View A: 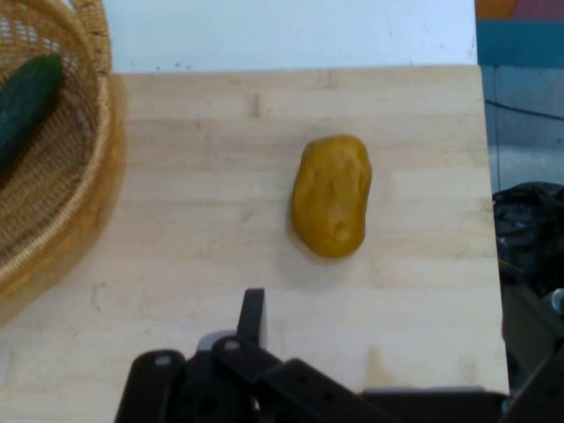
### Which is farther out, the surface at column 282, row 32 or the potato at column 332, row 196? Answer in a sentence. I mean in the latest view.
Between the surface at column 282, row 32 and the potato at column 332, row 196, the more distant from the lens is the surface at column 282, row 32.

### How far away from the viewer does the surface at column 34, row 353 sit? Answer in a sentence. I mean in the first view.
The surface at column 34, row 353 has a depth from the camera of 418 millimeters.

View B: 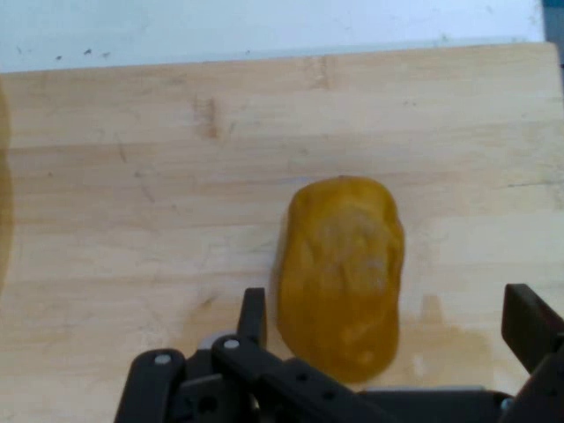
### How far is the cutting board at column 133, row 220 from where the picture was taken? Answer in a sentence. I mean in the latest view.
The distance from the camera to the cutting board at column 133, row 220 is 290 millimeters.

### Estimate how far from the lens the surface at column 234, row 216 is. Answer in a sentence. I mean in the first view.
The camera sees the surface at column 234, row 216 at a depth of 437 millimeters.

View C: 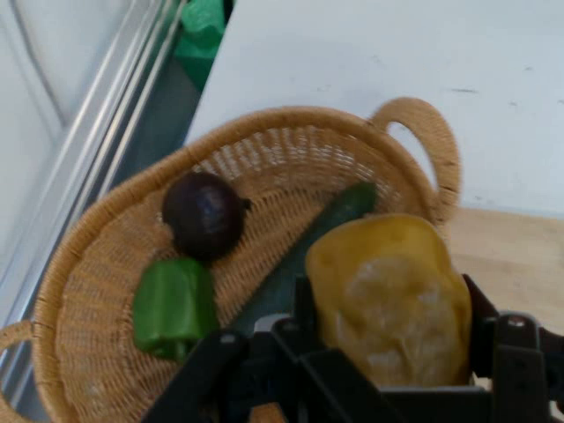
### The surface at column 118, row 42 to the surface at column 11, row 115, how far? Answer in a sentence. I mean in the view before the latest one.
The surface at column 118, row 42 and the surface at column 11, row 115 sit about 75 millimeters from each other.

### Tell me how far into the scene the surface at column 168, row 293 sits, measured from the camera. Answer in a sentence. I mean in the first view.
As far as I can tell, the surface at column 168, row 293 is 423 millimeters from the camera.

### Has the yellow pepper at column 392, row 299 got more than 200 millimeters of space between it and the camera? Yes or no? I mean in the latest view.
no

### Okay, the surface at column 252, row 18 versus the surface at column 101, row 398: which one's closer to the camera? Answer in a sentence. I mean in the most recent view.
Out of the surface at column 252, row 18 and the surface at column 101, row 398, closest to the camera is the surface at column 101, row 398.

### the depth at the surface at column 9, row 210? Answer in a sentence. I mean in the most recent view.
The depth of the surface at column 9, row 210 is 513 millimeters.

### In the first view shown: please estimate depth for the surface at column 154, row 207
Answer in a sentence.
The surface at column 154, row 207 appears at a camera distance of 445 millimeters.

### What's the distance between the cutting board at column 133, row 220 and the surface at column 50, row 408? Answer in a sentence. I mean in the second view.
Taking depth into account, the cutting board at column 133, row 220 and the surface at column 50, row 408 are 104 millimeters apart.

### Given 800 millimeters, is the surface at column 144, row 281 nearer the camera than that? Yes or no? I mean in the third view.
yes

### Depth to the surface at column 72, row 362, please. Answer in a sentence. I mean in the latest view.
The depth at the surface at column 72, row 362 is 430 millimeters.

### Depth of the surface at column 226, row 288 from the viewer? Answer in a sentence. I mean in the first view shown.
From the lens, the surface at column 226, row 288 is about 421 millimeters away.

